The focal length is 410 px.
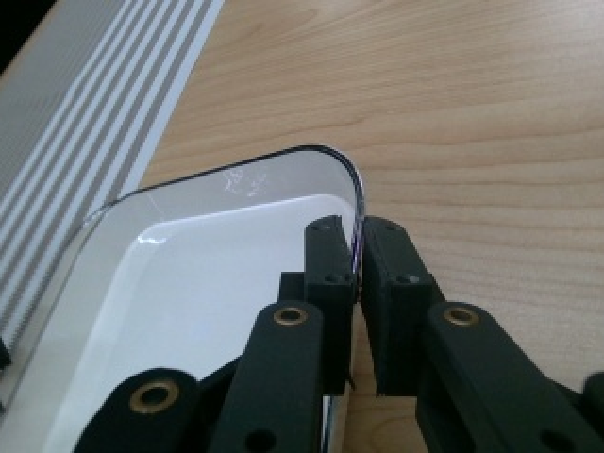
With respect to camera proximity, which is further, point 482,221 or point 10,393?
point 10,393

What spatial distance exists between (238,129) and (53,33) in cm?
37.6

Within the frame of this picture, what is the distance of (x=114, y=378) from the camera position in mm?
178

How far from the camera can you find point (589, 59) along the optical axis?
0.500ft

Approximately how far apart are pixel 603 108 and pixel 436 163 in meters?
0.060

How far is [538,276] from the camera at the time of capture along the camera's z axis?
125mm

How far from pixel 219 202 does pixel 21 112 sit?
316 mm

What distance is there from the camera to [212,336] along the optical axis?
0.164 m

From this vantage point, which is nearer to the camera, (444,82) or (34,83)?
(444,82)

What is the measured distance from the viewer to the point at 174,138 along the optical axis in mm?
255

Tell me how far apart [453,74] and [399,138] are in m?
0.039

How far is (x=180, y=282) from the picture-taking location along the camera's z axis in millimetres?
188

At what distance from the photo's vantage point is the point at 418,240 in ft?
0.490

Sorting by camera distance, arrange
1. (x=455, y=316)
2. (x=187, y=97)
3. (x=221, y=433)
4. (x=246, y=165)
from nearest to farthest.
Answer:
(x=221, y=433)
(x=455, y=316)
(x=246, y=165)
(x=187, y=97)

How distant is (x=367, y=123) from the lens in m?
0.189

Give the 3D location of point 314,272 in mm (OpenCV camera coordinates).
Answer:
(3, 9, 81)

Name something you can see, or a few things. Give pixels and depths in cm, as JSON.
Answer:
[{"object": "plate", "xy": [202, 274], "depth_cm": 18.4}, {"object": "striped woven placemat", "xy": [61, 121], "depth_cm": 34.3}]

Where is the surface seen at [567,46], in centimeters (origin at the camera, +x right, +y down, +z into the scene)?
(10.7, -7.3, 16.0)
